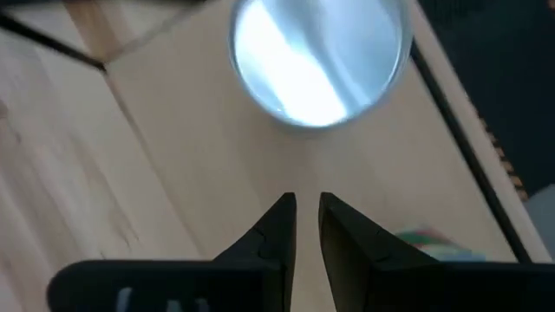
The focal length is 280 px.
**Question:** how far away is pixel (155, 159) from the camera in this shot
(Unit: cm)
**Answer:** The depth is 19.6 centimetres.

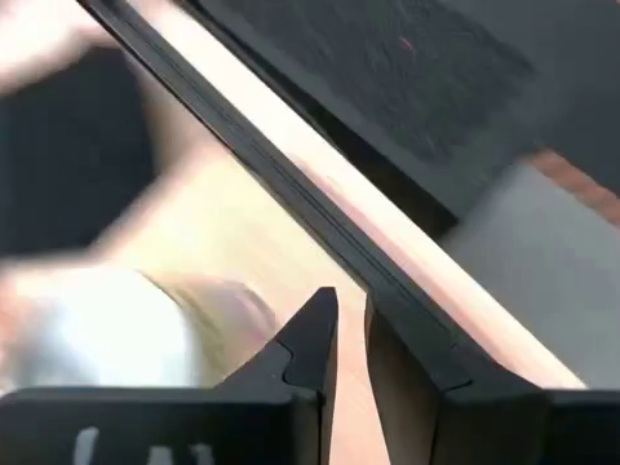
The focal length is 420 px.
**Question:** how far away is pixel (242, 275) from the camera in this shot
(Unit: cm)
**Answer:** The depth is 21.7 centimetres.

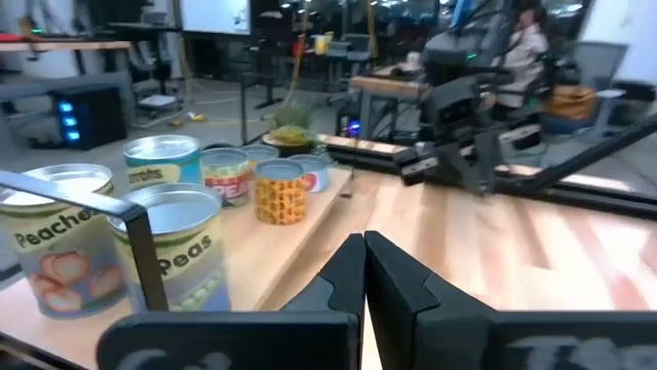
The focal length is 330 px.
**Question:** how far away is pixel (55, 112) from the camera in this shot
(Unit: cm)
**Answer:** The depth is 262.1 centimetres.

